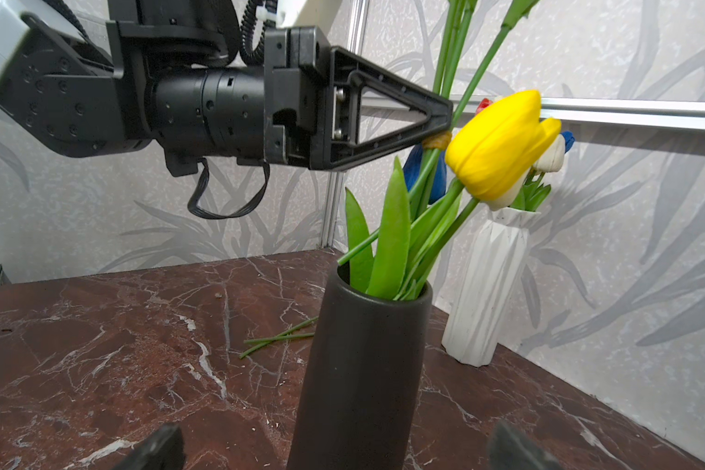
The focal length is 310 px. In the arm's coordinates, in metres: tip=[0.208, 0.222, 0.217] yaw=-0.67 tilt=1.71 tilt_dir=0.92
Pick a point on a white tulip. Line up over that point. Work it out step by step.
White tulip: pixel (549, 165)
Spot straight below the gripper: below the picture
Error right in the picture ~ 0.272 m
Error up in the picture ~ 0.338 m
Picture right, in the arm's axes = (cos(yaw), sin(yaw)) = (cos(-0.67), sin(-0.67)) = (0.784, -0.621)
Picture up, in the arm's axes = (-sin(yaw), cos(yaw)) = (0.621, 0.784)
Move = error right * picture right + error up * picture up = 0.272 * (0.784, -0.621) + 0.338 * (0.621, 0.784) = (0.423, 0.096) m
New position = tip + move = (0.208, 0.222) + (0.423, 0.096) = (0.631, 0.318) m
Length of the move = sqrt(0.423**2 + 0.096**2) = 0.434 m
Lined up already (within 0.02 m)? 0.434 >= 0.02, so no
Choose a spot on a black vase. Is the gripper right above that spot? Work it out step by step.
Black vase: pixel (367, 350)
Spot straight below the gripper: below the picture
Error right in the picture ~ 0.028 m
Error up in the picture ~ 0.091 m
Picture right, in the arm's axes = (cos(yaw), sin(yaw)) = (cos(-0.67), sin(-0.67)) = (0.784, -0.621)
Picture up, in the arm's axes = (-sin(yaw), cos(yaw)) = (0.621, 0.784)
Move = error right * picture right + error up * picture up = 0.028 * (0.784, -0.621) + 0.091 * (0.621, 0.784) = (0.078, 0.054) m
New position = tip + move = (0.208, 0.222) + (0.078, 0.054) = (0.286, 0.276) m
Length of the move = sqrt(0.078**2 + 0.054**2) = 0.095 m
Lined up (within 0.02 m)? 0.095 >= 0.02, so no
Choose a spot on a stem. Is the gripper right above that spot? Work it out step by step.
Stem: pixel (287, 330)
Spot straight below the gripper: below the picture
Error right in the picture ~ -0.039 m
Error up in the picture ~ 0.378 m
Picture right, in the arm's axes = (cos(yaw), sin(yaw)) = (cos(-0.67), sin(-0.67)) = (0.784, -0.621)
Picture up, in the arm's axes = (-sin(yaw), cos(yaw)) = (0.621, 0.784)
Move = error right * picture right + error up * picture up = -0.039 * (0.784, -0.621) + 0.378 * (0.621, 0.784) = (0.204, 0.321) m
New position = tip + move = (0.208, 0.222) + (0.204, 0.321) = (0.412, 0.543) m
Length of the move = sqrt(0.204**2 + 0.321**2) = 0.380 m
Lined up (within 0.02 m)? 0.380 >= 0.02, so no
